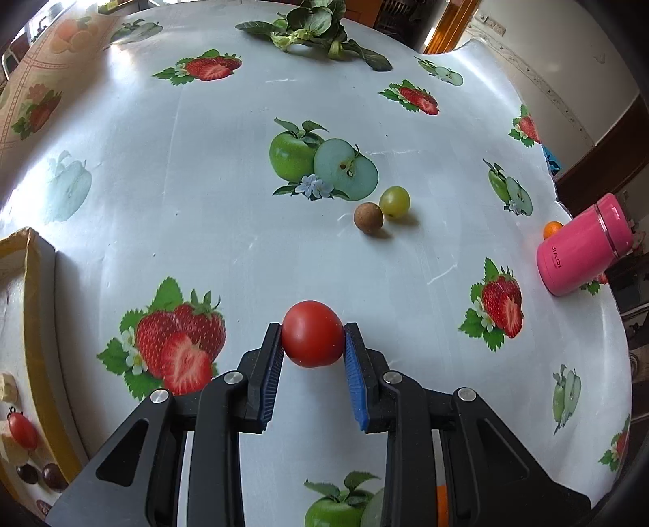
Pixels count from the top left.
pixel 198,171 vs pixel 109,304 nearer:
pixel 109,304
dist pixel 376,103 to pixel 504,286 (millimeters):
230
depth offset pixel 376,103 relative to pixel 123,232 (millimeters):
85
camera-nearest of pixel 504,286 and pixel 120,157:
pixel 120,157
